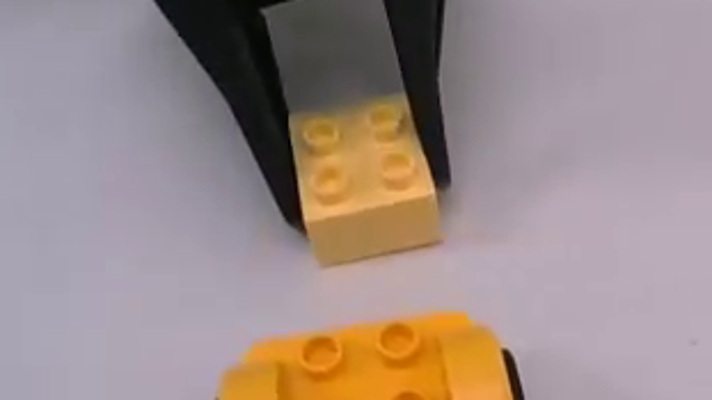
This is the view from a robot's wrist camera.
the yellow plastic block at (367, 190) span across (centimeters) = 3.1
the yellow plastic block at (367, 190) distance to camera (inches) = 8.6
